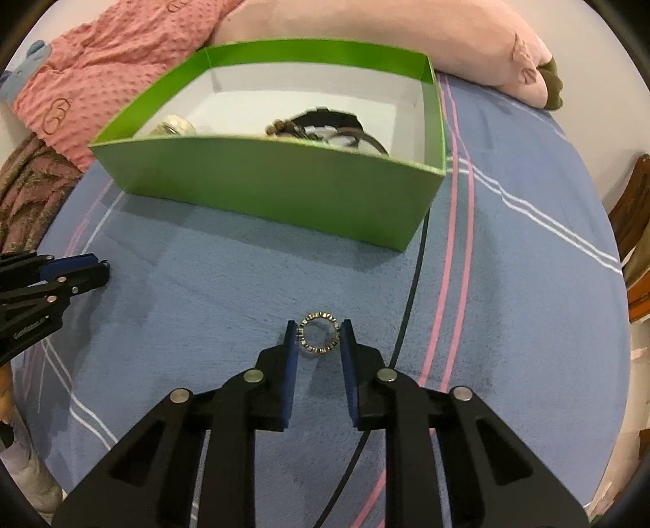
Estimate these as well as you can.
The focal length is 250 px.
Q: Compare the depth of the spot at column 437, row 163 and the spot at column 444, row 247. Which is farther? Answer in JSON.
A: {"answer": "spot at column 444, row 247"}
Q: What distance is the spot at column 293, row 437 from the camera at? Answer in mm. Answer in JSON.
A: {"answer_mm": 113}
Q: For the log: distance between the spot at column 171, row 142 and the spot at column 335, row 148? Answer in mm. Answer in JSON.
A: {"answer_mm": 98}
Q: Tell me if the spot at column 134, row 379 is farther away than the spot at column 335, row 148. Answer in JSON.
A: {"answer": true}
